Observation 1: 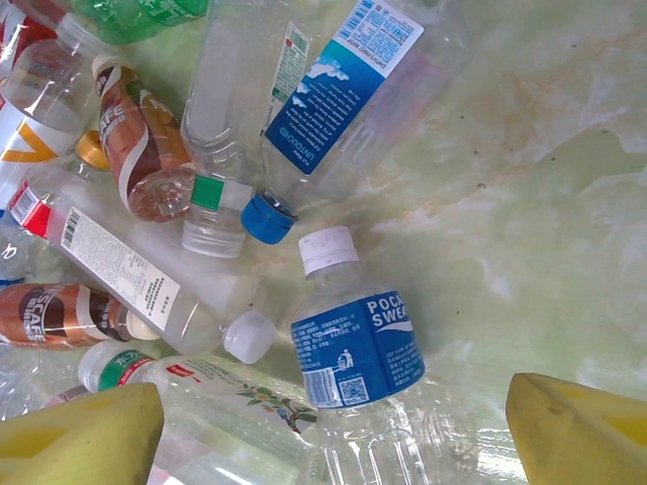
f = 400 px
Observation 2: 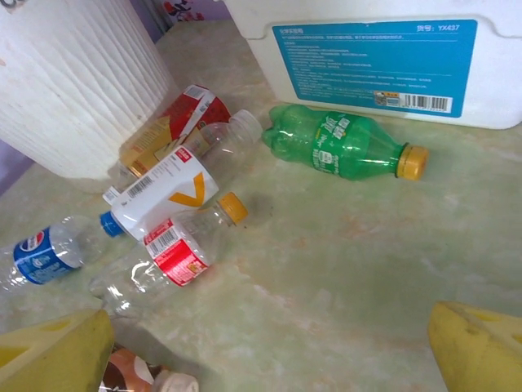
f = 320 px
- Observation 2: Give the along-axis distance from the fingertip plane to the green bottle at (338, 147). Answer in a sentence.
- Depth-wise, along the approach, the green bottle at (338, 147) lies in front of the fingers by 8.3 inches.
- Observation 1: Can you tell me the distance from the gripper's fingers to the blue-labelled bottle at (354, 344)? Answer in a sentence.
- The distance from the fingertips to the blue-labelled bottle at (354, 344) is 3.6 inches.
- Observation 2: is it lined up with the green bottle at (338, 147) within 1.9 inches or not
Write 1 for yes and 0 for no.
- 0
